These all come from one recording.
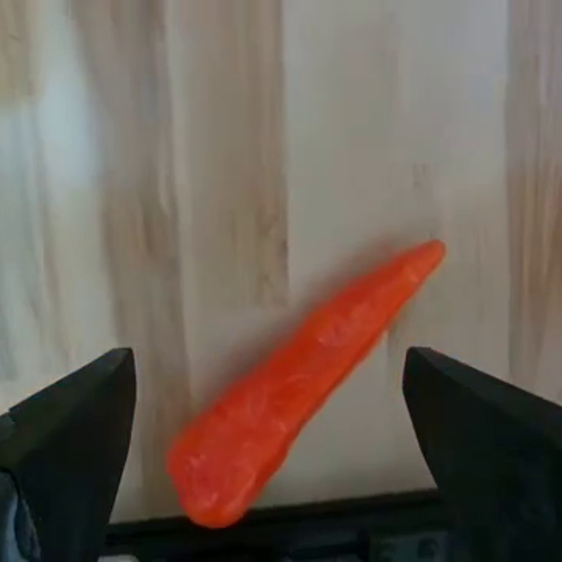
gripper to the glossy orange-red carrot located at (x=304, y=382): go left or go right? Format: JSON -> {"answer": "right"}
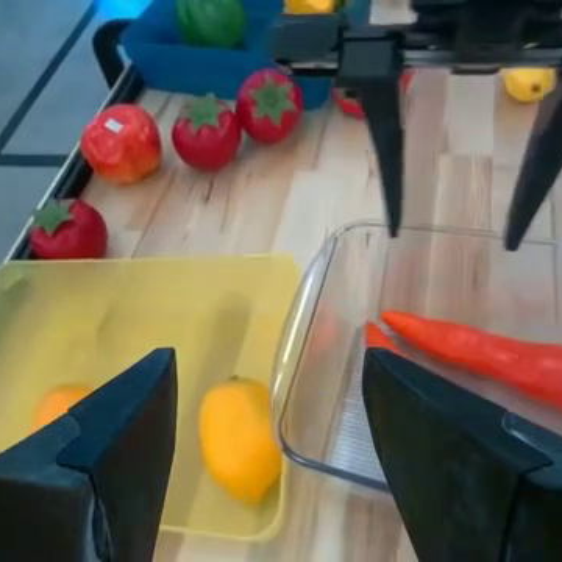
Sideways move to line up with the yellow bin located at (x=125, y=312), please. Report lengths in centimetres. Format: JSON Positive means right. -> {"right_cm": -9.6}
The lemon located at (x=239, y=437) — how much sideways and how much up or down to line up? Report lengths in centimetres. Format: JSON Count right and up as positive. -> {"right_cm": -0.1, "up_cm": -13.7}
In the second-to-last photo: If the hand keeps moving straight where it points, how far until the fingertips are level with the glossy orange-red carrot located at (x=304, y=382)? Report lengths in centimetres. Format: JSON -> {"answer_cm": 7.4}
